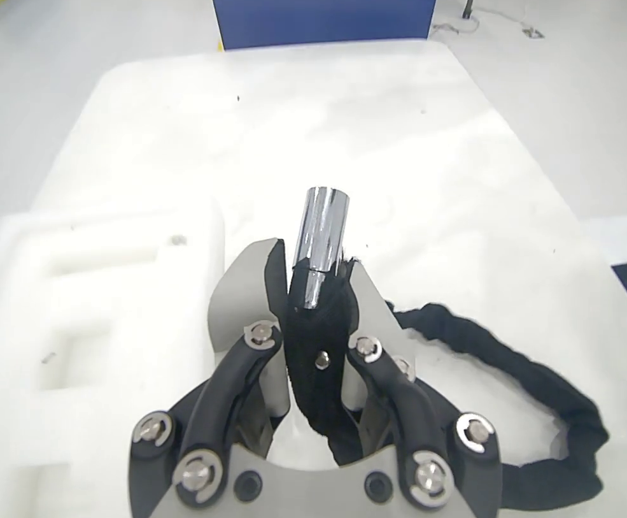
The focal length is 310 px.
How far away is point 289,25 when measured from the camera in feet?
1.837

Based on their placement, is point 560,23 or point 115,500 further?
point 560,23

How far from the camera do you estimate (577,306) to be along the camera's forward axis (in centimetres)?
25.5

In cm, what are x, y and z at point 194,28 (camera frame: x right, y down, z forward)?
(-78.7, -152.4, 200.4)

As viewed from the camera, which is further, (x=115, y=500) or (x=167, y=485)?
(x=115, y=500)

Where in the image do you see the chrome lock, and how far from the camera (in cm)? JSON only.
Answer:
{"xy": [319, 229], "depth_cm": 12.8}

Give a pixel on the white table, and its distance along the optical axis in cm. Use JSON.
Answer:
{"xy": [323, 121], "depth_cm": 41.5}

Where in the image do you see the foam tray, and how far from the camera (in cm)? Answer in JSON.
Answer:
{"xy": [11, 313], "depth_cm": 22.9}

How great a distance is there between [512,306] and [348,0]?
1.905 feet

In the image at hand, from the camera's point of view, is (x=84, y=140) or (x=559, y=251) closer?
(x=559, y=251)

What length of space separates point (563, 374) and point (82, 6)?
3.692 metres

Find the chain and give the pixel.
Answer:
[564,402]

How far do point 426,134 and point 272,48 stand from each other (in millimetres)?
336

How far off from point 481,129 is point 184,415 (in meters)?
0.467

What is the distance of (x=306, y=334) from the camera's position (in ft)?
0.366

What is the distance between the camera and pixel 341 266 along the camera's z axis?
125 mm

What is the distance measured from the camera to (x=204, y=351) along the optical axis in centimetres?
20.7

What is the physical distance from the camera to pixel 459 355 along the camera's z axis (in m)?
0.233

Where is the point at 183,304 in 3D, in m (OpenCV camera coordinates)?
(-0.099, 0.035, 0.230)

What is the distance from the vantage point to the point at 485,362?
228 millimetres

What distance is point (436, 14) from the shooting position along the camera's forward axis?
213.6 centimetres
